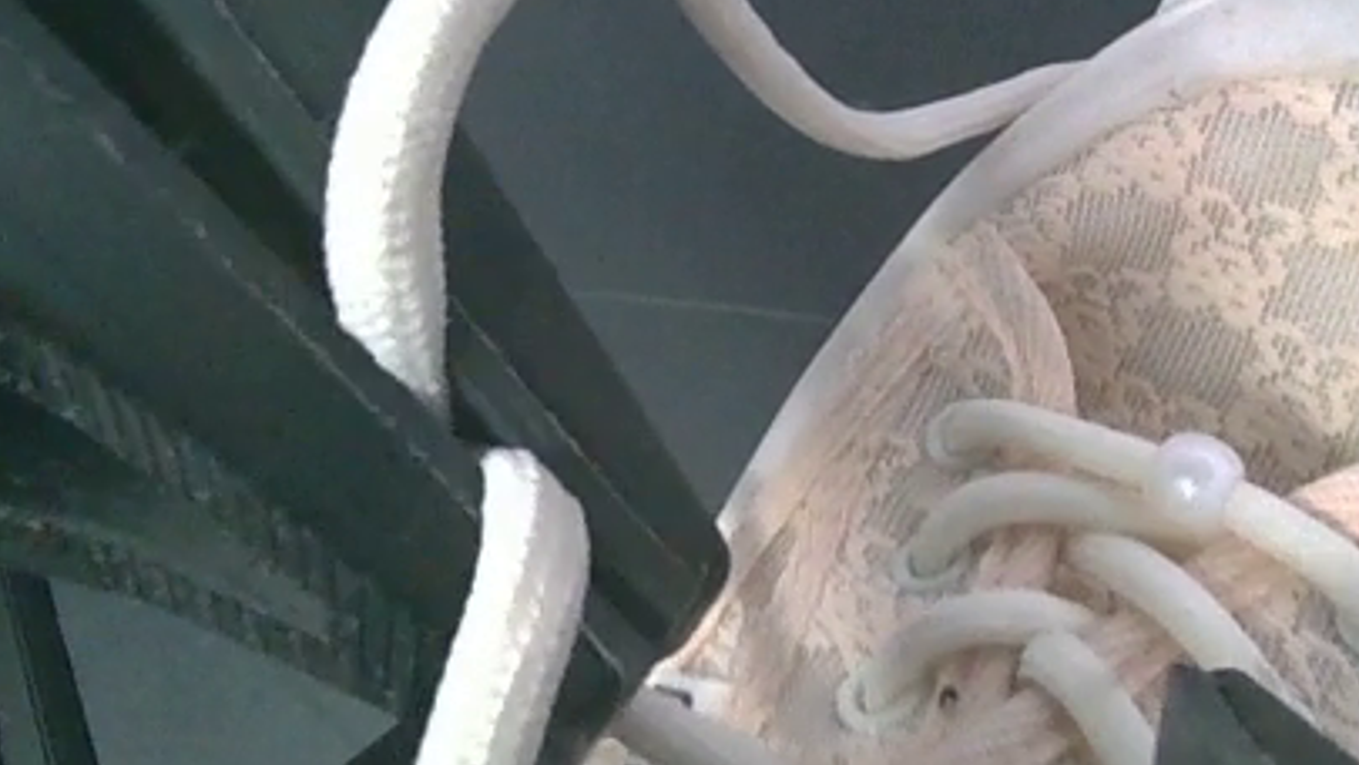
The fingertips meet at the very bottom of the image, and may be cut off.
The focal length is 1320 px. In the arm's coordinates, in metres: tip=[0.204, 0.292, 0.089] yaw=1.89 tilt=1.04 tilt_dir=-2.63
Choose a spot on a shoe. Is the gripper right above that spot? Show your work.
Shoe: at (1306, 364)
Where the gripper would land: (849, 743)
Gap right in the image ~ 0.040 m
Gap up in the image ~ 0.047 m
Image right, in the arm's axes = (cos(yaw), sin(yaw)) = (cos(1.89), sin(1.89)) = (-0.314, 0.949)
Image up, in the arm's axes = (-sin(yaw), cos(yaw)) = (-0.949, -0.314)
Move = gap right * image right + gap up * image up = 0.040 * (-0.314, 0.949) + 0.047 * (-0.949, -0.314) = (-0.057, 0.023) m
Goal = tip + move = (0.204, 0.292) + (-0.057, 0.023) = (0.147, 0.315) m
Length of the move = sqrt((-0.057)**2 + 0.023**2) = 0.061 m
Lined up (within 0.02 m)? 0.061 >= 0.02, so no
